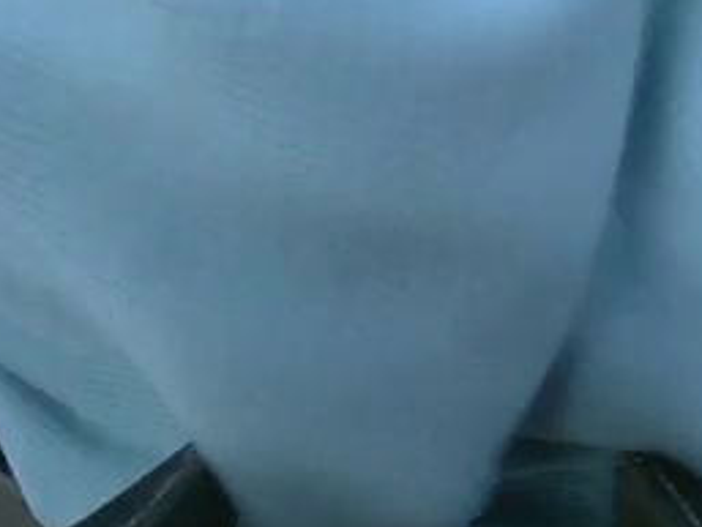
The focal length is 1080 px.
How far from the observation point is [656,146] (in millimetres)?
128

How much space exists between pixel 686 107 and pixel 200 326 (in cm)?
6.3

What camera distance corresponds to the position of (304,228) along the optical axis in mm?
119

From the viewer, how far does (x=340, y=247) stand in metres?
0.12

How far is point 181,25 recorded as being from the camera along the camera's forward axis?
0.11 m

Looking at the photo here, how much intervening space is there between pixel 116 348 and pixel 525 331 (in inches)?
2.10

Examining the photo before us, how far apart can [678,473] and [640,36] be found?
0.05m

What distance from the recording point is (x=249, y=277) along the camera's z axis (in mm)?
123

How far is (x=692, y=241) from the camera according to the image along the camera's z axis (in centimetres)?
12.8

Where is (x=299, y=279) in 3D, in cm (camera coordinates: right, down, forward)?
(-0.6, 0.2, 12.2)

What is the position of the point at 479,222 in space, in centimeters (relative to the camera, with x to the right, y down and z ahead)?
(1.4, -0.4, 11.9)

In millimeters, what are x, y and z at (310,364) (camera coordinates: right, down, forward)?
(-5, 12, 127)

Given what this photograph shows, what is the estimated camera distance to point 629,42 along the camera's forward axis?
12.0cm

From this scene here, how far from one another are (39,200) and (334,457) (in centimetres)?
4.6

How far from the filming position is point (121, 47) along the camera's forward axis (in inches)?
4.47

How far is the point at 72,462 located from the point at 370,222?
72 millimetres

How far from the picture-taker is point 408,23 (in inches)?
4.37
